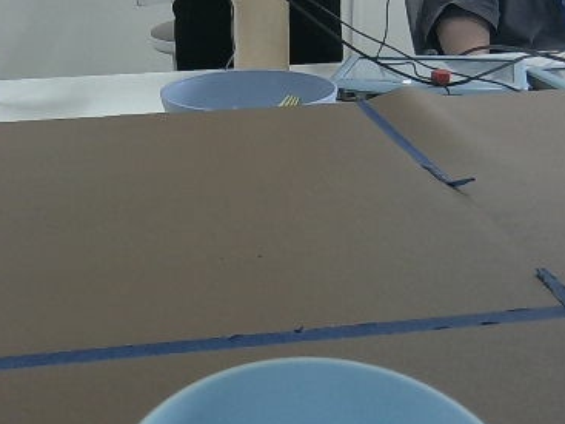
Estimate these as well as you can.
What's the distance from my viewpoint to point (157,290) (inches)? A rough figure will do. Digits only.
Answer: 14
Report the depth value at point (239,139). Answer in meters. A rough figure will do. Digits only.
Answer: 0.60
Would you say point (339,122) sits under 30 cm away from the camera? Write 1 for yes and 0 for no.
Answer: 0
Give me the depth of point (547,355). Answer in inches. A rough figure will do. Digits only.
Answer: 12
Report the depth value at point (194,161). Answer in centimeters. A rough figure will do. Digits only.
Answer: 56
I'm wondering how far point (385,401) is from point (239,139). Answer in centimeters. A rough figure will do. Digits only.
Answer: 45
